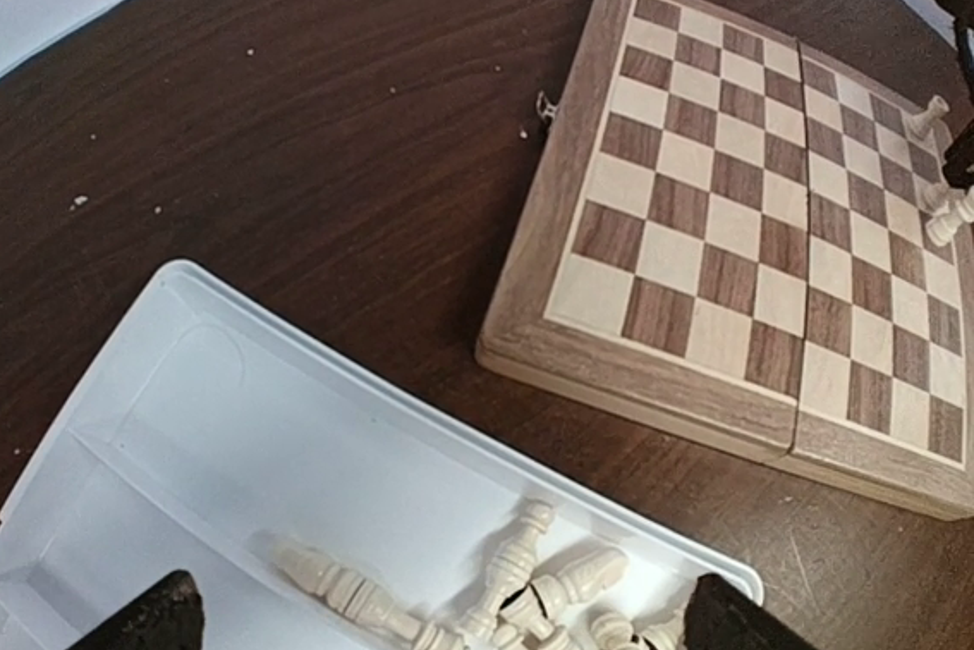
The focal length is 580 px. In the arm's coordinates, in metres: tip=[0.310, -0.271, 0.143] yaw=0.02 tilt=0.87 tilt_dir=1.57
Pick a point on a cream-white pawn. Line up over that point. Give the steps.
Cream-white pawn: pixel (318, 576)
Spot straight below the gripper: (436, 591)
Error right in the image ~ -0.044 m
Error up in the image ~ 0.004 m
Image right, in the arm's axes = (cos(yaw), sin(yaw)) = (cos(0.02), sin(0.02)) = (1.000, 0.020)
Image up, in the arm's axes = (-sin(yaw), cos(yaw)) = (-0.020, 1.000)
Move = error right * image right + error up * image up = -0.044 * (1.000, 0.020) + 0.004 * (-0.020, 1.000) = (-0.044, 0.003) m
Target = tip + move = (0.310, -0.271) + (-0.044, 0.003) = (0.266, -0.268) m
Length of the move = sqrt((-0.044)**2 + 0.003**2) = 0.044 m
Lined up before moving (within 0.02 m)? 0.044 >= 0.02, so no
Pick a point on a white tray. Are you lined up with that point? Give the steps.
White tray: pixel (215, 434)
Spot straight below the gripper: (436, 591)
Error right in the image ~ -0.095 m
Error up in the image ~ 0.060 m
Image right, in the arm's axes = (cos(yaw), sin(yaw)) = (cos(0.02), sin(0.02)) = (1.000, 0.020)
Image up, in the arm's axes = (-sin(yaw), cos(yaw)) = (-0.020, 1.000)
Move = error right * image right + error up * image up = -0.095 * (1.000, 0.020) + 0.060 * (-0.020, 1.000) = (-0.096, 0.058) m
Target = tip + move = (0.310, -0.271) + (-0.096, 0.058) = (0.214, -0.213) m
Length of the move = sqrt((-0.096)**2 + 0.058**2) = 0.112 m
Lined up (within 0.02 m)? 0.112 >= 0.02, so no
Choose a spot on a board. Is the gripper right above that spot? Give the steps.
Board: pixel (724, 279)
Spot straight below the gripper: (436, 591)
Error right in the image ~ 0.130 m
Error up in the image ~ 0.126 m
Image right, in the arm's axes = (cos(yaw), sin(yaw)) = (cos(0.02), sin(0.02)) = (1.000, 0.020)
Image up, in the arm's axes = (-sin(yaw), cos(yaw)) = (-0.020, 1.000)
Move = error right * image right + error up * image up = 0.130 * (1.000, 0.020) + 0.126 * (-0.020, 1.000) = (0.127, 0.129) m
Target = tip + move = (0.310, -0.271) + (0.127, 0.129) = (0.437, -0.142) m
Length of the move = sqrt(0.127**2 + 0.129**2) = 0.181 m
Lined up (within 0.02 m)? 0.181 >= 0.02, so no
